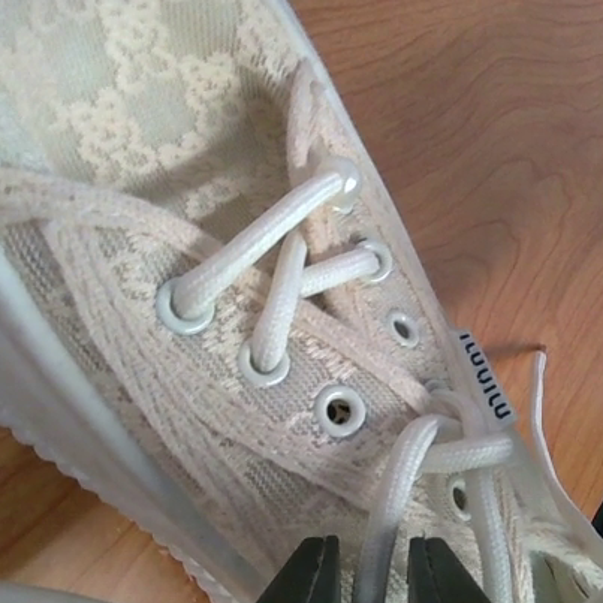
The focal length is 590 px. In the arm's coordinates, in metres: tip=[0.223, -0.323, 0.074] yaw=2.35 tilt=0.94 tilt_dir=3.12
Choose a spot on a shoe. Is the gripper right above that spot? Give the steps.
Shoe: at (159, 265)
Where the gripper would land: (375, 573)
Gap right in the picture: about -0.034 m
Gap up in the picture: about 0.047 m
Picture right, in the arm's axes = (cos(yaw), sin(yaw)) = (cos(2.35), sin(2.35)) = (-0.703, 0.711)
Picture up, in the arm's axes = (-sin(yaw), cos(yaw)) = (-0.711, -0.703)
Move = gap right * picture right + gap up * picture up = -0.034 * (-0.703, 0.711) + 0.047 * (-0.711, -0.703) = (-0.010, -0.057) m
New position = tip + move = (0.223, -0.323) + (-0.010, -0.057) = (0.213, -0.380) m
Distance to move = sqrt((-0.010)^2 + (-0.057)^2) = 0.058 m
Lined up (within 0.02 m)? 0.058 >= 0.02, so no
